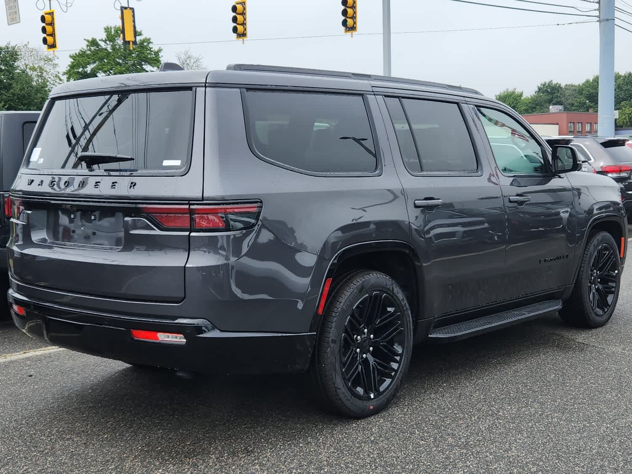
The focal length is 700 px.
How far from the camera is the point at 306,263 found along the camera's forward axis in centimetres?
344

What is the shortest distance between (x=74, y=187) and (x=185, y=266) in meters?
0.82

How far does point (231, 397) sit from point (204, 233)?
1.42 m

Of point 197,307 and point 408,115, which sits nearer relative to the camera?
point 197,307

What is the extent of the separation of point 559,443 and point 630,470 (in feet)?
1.21

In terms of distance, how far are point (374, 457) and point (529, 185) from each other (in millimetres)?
2532

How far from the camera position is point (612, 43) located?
77.1 ft

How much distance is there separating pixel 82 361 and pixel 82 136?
2016mm

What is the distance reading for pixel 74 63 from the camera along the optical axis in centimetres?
6094

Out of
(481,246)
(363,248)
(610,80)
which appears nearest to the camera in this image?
(363,248)

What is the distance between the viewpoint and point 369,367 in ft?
12.7

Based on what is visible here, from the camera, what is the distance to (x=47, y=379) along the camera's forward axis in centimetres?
466

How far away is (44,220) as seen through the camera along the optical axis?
12.2 feet

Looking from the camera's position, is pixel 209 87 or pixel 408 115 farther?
pixel 408 115

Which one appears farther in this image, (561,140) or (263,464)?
(561,140)

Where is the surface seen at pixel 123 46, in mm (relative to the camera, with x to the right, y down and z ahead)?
(-16360, -16164, 59693)

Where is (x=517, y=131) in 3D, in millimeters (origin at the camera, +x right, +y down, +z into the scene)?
(1502, -782, 5226)

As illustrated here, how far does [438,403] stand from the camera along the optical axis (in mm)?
4094

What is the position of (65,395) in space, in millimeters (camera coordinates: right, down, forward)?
(-1544, 973, 4321)

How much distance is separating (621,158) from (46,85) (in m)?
38.5

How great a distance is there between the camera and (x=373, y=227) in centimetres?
379

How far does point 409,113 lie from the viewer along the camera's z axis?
433cm

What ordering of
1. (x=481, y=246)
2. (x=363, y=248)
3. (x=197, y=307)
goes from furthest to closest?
(x=481, y=246) > (x=363, y=248) > (x=197, y=307)
